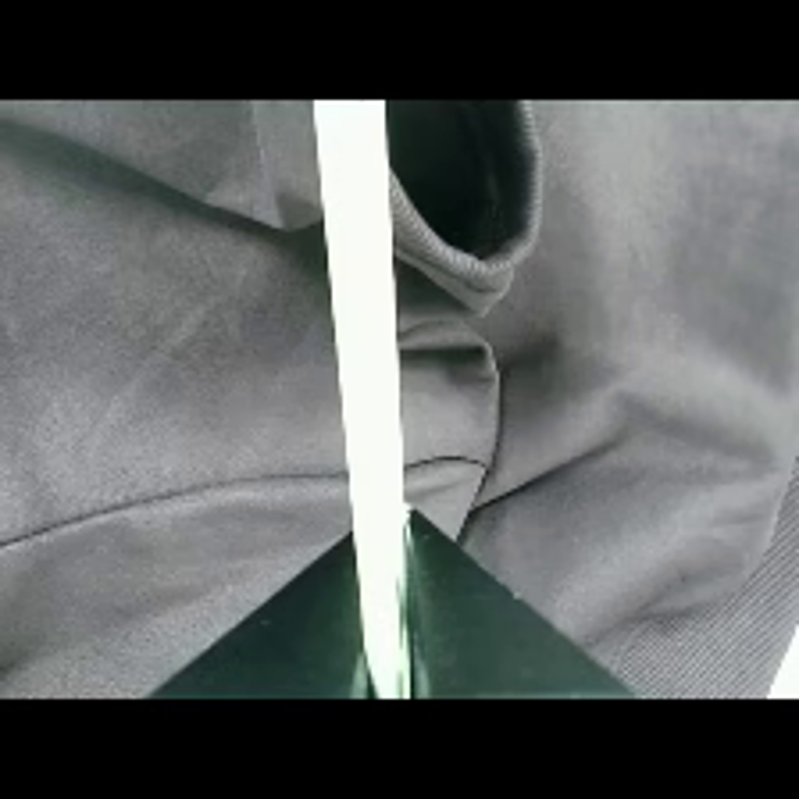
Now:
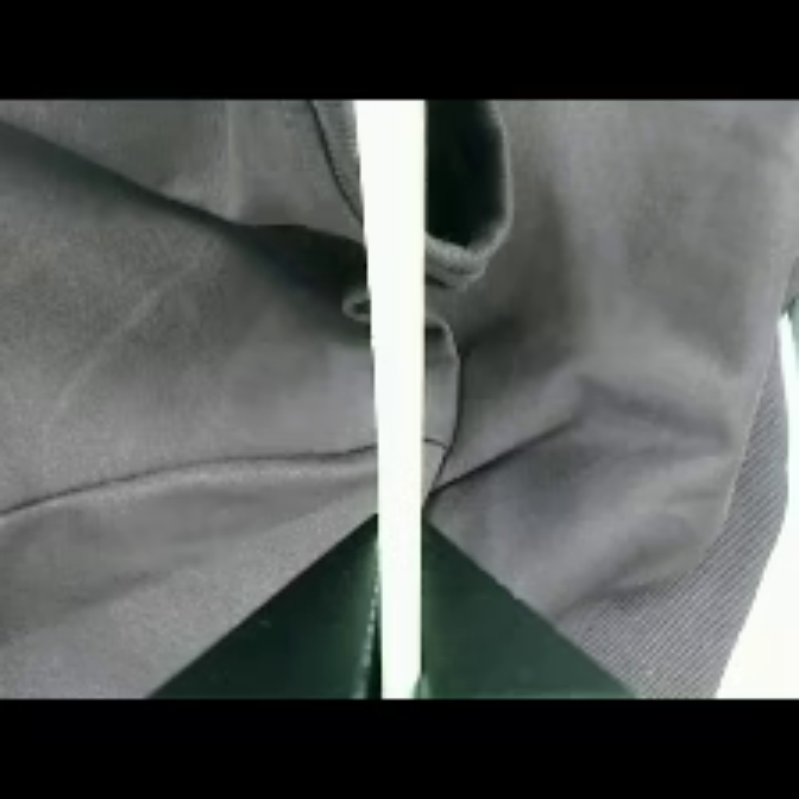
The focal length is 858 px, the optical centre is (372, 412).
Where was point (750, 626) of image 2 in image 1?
[794, 651]
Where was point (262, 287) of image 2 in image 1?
[304, 306]
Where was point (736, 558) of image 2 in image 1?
[780, 582]
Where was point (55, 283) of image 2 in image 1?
[103, 302]
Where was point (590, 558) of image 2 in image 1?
[631, 580]
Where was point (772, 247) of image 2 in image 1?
out of view
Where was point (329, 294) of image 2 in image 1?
hidden
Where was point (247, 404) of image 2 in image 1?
[289, 423]
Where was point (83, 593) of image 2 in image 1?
[127, 608]
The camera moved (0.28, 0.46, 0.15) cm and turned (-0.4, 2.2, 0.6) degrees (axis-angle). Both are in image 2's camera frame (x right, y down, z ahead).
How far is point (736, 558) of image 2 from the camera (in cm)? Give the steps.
Match in image 1: (780, 582)
Lens distortion: small
Corrected for the turn = (780, 582) rotated by (0.4, -2.2, -0.6) degrees = (741, 569)
Shift in y = 569 - 558 = 11 px
Pixels from centre = 569 - 412 = 157 px
Depth = (focal length * move down - pixels from centre * move ahead) / shift = (858 * 0.46 - 157 * 0.15) / 11 = (394.68 - 23.55) / 11 = 371.13 / 11 = 33.7 cm
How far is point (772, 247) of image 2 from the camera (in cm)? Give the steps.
Match in image 1: out of view, so can't triangulate
Depth: about 31.5 cm
